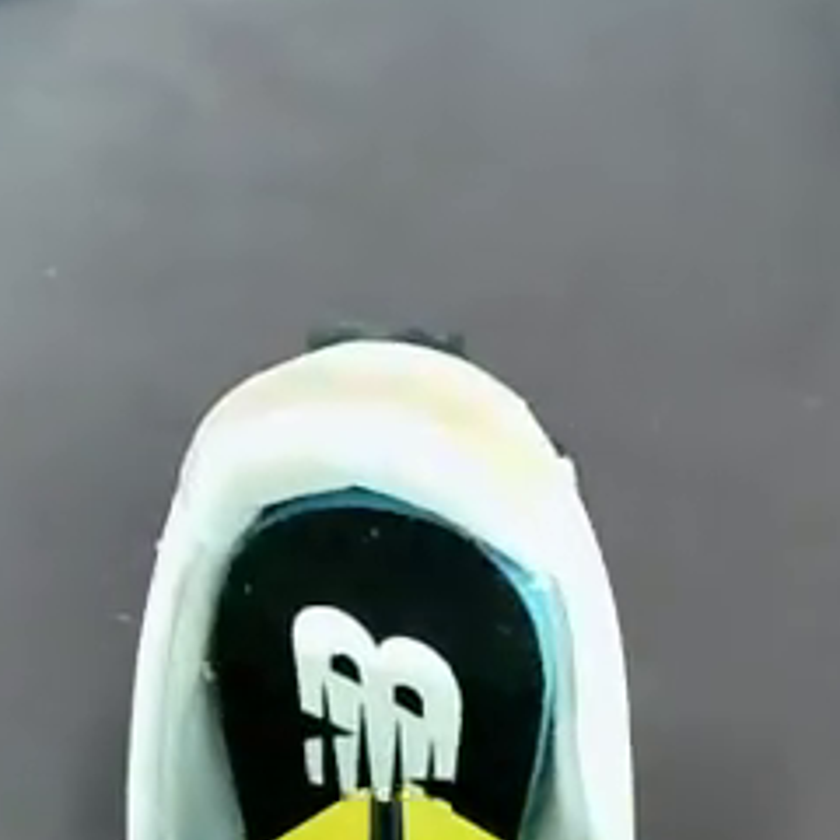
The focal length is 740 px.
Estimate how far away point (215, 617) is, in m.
0.126
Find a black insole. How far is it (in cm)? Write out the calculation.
Position in the image: (369, 635)
Edges: (215, 679), (544, 670)
Size in the image = √((544 - 215)² + (679 - 670)²) = 329 px
True size ≈ 5.7 cm
Depth = focal length · true size / size in the image = 740 · 5.7 / 329 = 12.8 cm
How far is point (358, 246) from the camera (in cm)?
21.0
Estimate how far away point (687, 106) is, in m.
0.209
